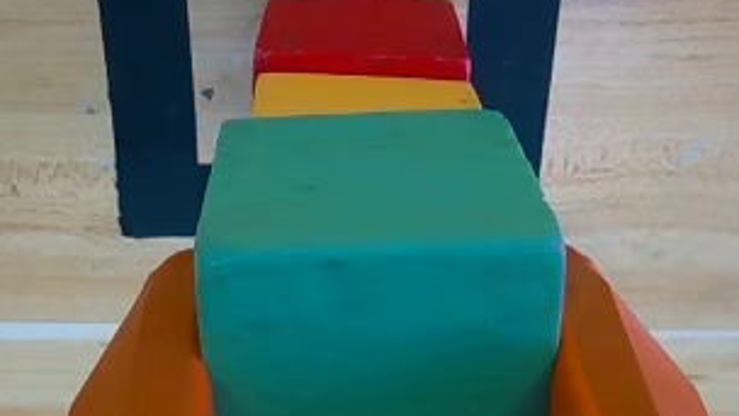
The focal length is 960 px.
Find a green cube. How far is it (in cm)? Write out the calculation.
Position in the image: (382, 259)
Endpoints: (201, 321), (560, 309)
Size in pixels = √((560 − 201)² + (321 − 309)²) = 359 px
True size ≈ 4.1 cm
Depth = focal length × true size ÷ size in pixels = 960 × 4.1 ÷ 359 = 11.0 cm
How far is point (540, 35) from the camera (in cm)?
21.2
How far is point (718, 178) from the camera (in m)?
0.227
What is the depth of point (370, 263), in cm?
10.5
